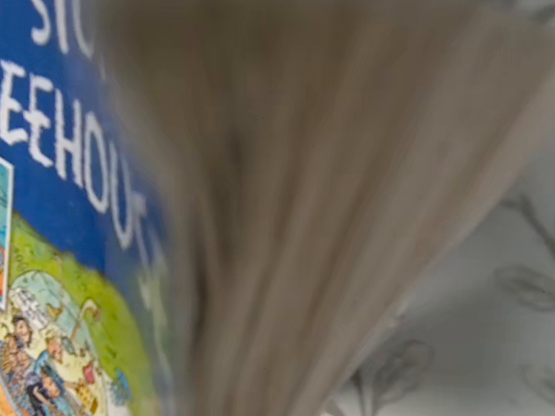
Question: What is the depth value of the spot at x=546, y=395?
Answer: roughly 8.8 cm

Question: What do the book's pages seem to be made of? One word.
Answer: Paper

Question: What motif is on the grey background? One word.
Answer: Leaves

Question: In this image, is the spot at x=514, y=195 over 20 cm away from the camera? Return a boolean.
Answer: false

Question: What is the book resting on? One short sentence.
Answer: The book is on a pale grey patterned surface.

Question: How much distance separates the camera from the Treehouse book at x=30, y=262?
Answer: roughly 10.2 cm

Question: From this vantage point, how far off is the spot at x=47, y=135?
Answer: roughly 9.5 cm

